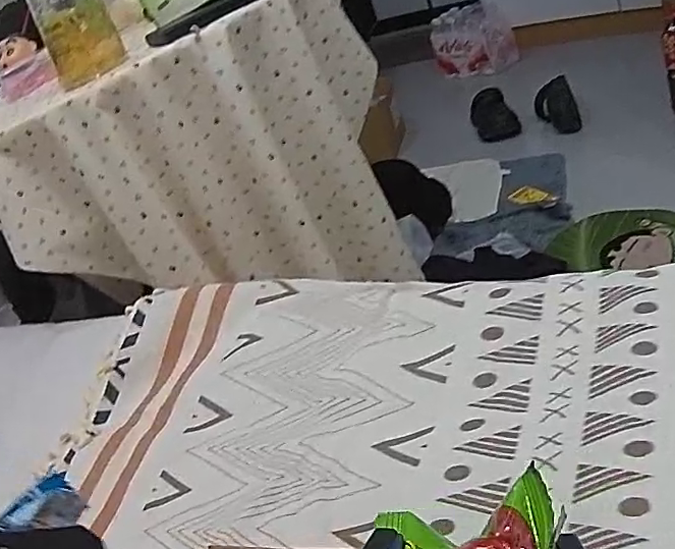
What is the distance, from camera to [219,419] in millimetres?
636

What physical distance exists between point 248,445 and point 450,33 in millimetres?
2173

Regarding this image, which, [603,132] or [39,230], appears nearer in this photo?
[39,230]

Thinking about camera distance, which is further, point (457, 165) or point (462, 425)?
point (457, 165)

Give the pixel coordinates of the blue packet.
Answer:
[33, 508]

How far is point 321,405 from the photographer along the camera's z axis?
59.8 cm

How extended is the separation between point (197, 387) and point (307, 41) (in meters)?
0.48

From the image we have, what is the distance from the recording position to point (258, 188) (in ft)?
2.88

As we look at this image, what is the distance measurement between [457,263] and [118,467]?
2.893 ft

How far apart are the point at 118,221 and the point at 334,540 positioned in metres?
0.50

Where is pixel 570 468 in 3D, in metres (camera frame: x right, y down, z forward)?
(0.143, 0.119, 0.443)

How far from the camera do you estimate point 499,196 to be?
1.75m

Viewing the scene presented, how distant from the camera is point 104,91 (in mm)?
787

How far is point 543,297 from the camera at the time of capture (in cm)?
60.0

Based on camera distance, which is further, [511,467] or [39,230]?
[39,230]

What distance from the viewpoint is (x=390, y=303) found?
67.7 cm

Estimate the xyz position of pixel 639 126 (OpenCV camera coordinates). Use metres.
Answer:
(0.760, -0.395, 1.820)

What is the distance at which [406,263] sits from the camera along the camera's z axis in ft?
3.35
